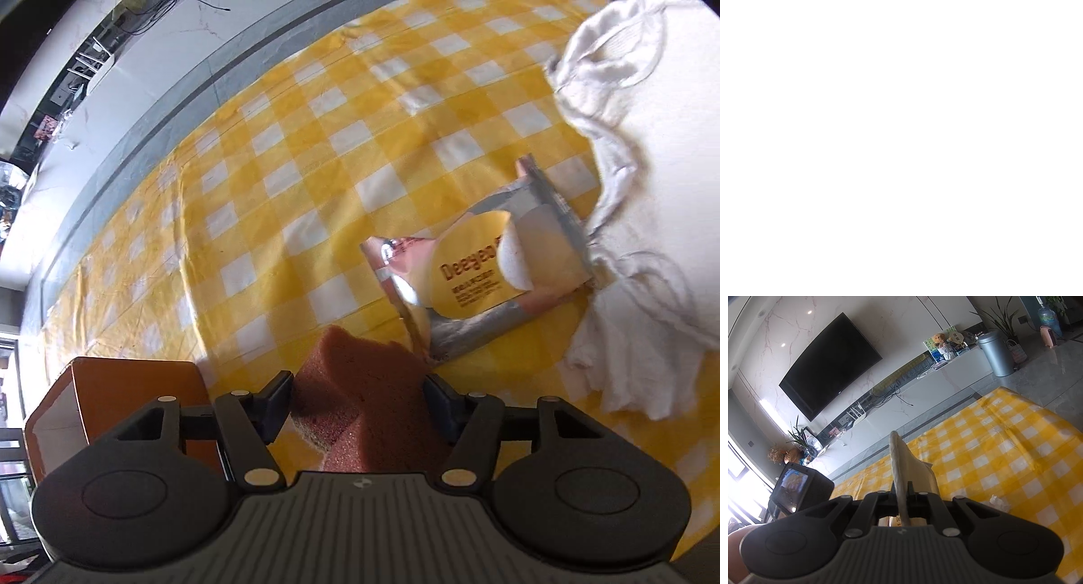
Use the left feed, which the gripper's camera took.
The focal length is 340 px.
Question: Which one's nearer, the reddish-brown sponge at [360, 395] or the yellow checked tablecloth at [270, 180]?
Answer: The reddish-brown sponge.

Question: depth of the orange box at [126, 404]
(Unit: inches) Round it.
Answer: 6 inches.

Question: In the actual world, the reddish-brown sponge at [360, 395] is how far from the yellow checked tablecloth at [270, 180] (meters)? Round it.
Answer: 0.20 meters.

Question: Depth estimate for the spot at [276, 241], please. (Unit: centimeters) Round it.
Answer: 24 centimeters.

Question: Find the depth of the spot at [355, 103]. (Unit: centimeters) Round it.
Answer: 24 centimeters.

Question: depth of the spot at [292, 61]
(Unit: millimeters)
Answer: 271 millimeters.

